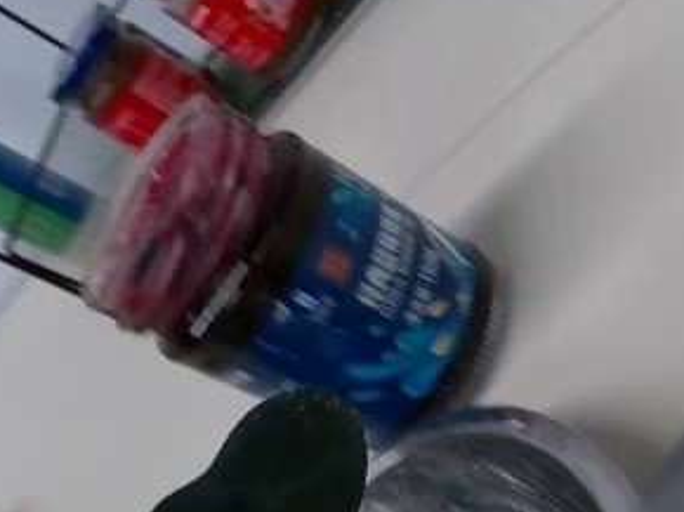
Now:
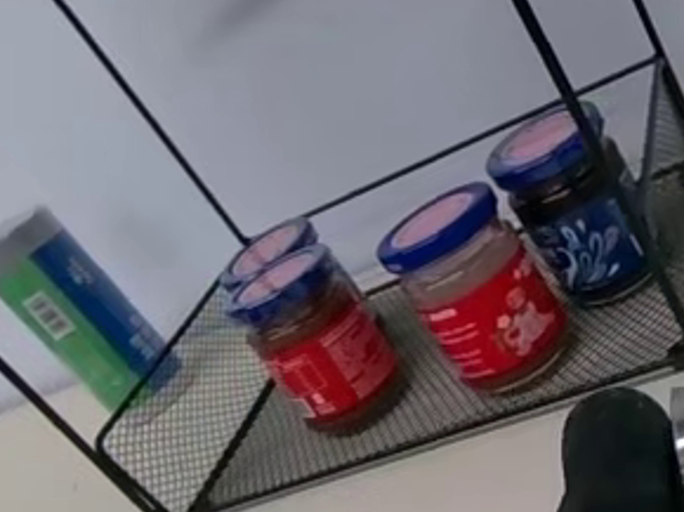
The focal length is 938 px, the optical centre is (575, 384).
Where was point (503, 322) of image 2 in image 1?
[251, 2]
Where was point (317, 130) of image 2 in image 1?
out of view
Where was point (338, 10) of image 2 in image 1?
out of view
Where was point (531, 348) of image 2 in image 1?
[290, 20]
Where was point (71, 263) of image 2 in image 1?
out of view
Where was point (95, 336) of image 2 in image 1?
[3, 189]
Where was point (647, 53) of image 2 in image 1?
out of view
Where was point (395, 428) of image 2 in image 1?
hidden
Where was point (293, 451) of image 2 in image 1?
hidden
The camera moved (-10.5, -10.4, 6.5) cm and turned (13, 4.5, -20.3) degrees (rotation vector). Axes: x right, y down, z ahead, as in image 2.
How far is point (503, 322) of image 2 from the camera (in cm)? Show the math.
In image 1: (251, 2)
Lens distortion: small
With the camera's turn undone = (251, 2) rotated by (-13, -4.5, 20.3) degrees = (306, 129)
Shift in x = 306 - 503 = -197 px
Pixels from centre = 306 - 575 = -269 px
Depth = (focal length * move right - pixels from centre * move ahead) / shift = (938 * (-10.5) - (-269) * 6.5) / (-197) = (-9849 - (-1748.5)) / (-197) = -8100.5 / (-197) = 41.1 cm
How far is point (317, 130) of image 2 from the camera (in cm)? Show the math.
In image 1: out of view, so can't triangulate
Estimated depth ~ 58.3 cm
